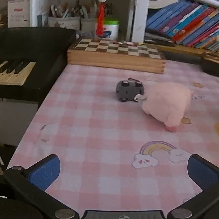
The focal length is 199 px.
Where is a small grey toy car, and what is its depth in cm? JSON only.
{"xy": [129, 90], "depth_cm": 41.6}
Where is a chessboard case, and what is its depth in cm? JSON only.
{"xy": [116, 55], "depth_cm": 55.0}
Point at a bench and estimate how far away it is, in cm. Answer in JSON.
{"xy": [104, 134], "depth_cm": 33.6}
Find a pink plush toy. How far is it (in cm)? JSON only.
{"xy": [166, 102], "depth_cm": 33.8}
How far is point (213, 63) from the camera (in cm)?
62.0
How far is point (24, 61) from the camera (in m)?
0.501
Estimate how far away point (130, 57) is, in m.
0.553
